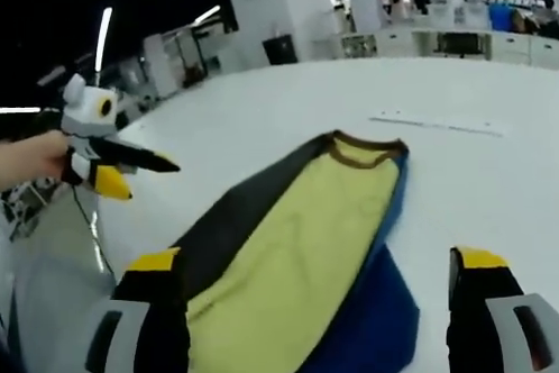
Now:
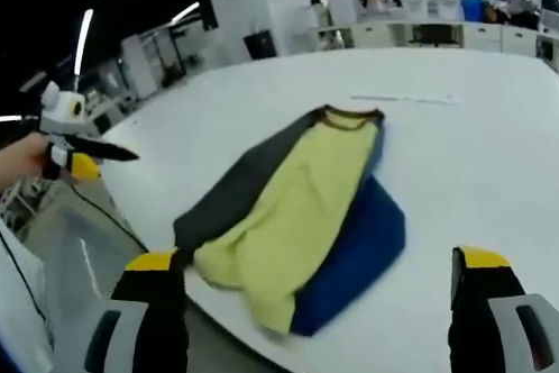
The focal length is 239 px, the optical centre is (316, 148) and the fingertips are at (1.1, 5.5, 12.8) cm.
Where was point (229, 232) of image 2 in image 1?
[196, 297]
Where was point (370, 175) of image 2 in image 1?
[383, 243]
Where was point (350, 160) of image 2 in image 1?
[358, 215]
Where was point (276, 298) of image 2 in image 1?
out of view
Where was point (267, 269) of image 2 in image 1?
[232, 360]
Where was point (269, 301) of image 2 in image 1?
out of view
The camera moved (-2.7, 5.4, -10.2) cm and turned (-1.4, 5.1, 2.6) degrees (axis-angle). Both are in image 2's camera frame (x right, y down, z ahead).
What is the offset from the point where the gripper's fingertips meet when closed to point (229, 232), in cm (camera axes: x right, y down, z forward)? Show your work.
Match in image 1: (196, 297)
Lens distortion: too large to triangulate
Depth ≈ 29.5 cm
Right of the camera ≈ -11.8 cm
Down from the camera ≈ 11.4 cm
Offset = (right, down, depth) − fingertips = (-11.8, 11.4, 29.5) − (1.1, 5.5, 12.8) = (-12.9, 5.9, 16.7) cm
If I closed now, would that point be between the fingertips? no
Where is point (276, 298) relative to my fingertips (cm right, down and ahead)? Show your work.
Match in image 1: out of view, so can't triangulate
Depth ≈ 19.8 cm
Right of the camera ≈ -3.9 cm
Down from the camera ≈ 14.7 cm
Offset = (right, down, depth) − fingertips = (-3.9, 14.7, 19.8) − (1.1, 5.5, 12.8) = (-5.0, 9.2, 7.0) cm
If I closed now, would that point be between the fingertips? no
